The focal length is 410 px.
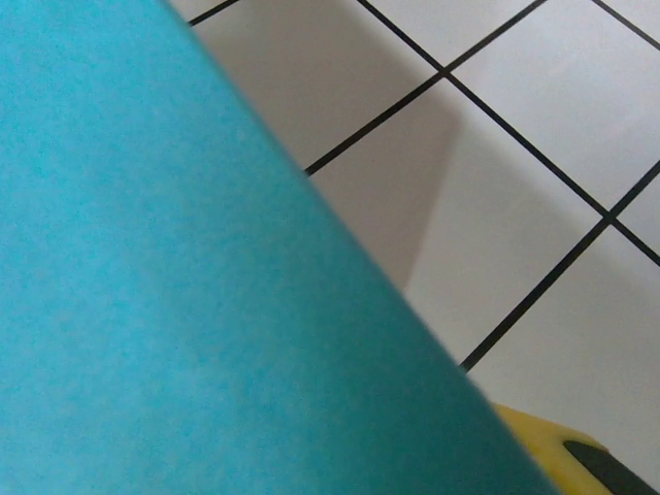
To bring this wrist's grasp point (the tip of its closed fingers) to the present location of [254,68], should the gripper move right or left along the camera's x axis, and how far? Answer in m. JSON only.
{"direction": "left", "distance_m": 0.038}

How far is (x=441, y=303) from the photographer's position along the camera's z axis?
15.9 cm

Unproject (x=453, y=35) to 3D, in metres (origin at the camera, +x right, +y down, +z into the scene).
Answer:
(0.062, -0.109, 0.204)

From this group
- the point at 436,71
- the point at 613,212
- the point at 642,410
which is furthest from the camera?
the point at 436,71

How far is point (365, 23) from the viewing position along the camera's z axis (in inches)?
8.02

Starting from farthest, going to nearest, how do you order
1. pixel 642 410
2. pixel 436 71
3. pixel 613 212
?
pixel 436 71 > pixel 613 212 > pixel 642 410

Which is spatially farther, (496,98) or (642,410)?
(496,98)

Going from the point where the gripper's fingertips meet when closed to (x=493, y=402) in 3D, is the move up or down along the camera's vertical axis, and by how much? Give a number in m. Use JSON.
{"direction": "down", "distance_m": 0.021}

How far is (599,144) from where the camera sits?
0.19 m

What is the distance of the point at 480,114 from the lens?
7.44 inches

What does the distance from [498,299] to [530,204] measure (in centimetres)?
4.6

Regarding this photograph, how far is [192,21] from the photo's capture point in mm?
199

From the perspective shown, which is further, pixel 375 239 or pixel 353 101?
pixel 353 101

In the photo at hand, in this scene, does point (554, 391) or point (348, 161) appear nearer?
point (554, 391)

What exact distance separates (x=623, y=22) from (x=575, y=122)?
2.92 inches

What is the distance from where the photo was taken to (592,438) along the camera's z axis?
14.4 centimetres

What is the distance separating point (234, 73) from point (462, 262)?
13.4 cm

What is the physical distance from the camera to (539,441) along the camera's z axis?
0.06 meters

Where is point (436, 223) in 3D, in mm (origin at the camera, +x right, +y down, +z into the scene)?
(45, -12, 170)

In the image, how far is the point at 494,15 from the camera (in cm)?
21.0

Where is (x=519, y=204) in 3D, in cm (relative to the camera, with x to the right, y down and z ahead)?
(8.2, -2.0, 17.5)

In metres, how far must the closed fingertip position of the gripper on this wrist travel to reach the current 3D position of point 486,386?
0.08

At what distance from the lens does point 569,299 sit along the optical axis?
162mm

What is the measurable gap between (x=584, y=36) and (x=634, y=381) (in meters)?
0.17

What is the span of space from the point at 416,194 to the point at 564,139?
7.8 centimetres

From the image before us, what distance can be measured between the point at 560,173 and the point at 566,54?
7.1cm

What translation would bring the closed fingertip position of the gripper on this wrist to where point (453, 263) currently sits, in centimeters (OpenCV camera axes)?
(4.8, -3.0, 7.2)
